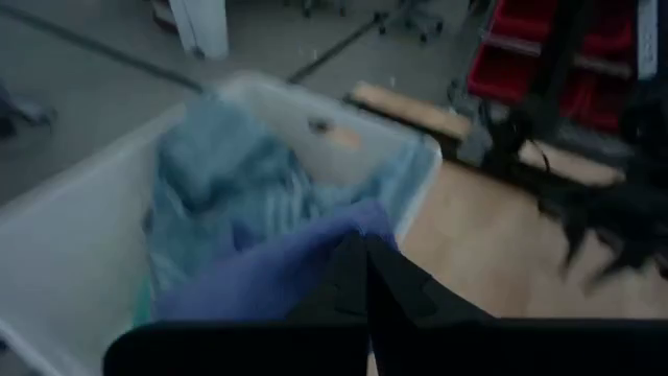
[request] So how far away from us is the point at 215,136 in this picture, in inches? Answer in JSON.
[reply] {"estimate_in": 15.0}
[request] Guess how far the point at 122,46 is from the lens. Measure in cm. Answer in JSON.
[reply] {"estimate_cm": 234.4}
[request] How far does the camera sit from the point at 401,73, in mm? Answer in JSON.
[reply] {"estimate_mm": 2375}
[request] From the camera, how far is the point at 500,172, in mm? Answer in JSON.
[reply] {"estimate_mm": 677}
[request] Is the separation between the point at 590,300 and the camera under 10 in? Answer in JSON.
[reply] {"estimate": false}
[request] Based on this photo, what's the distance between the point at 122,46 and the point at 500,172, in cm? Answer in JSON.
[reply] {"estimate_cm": 266.3}
